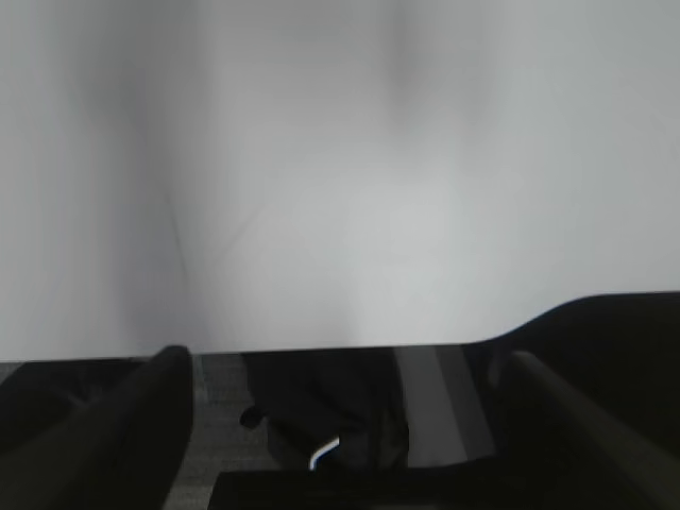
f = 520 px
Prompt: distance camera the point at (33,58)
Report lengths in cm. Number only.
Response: 21.2

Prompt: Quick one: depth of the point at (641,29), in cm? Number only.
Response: 20.1

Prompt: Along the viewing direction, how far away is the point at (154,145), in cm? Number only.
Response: 22.2

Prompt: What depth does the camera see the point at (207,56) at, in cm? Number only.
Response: 21.0

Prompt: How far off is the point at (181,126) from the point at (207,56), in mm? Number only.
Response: 31

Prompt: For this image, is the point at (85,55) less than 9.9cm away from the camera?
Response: No

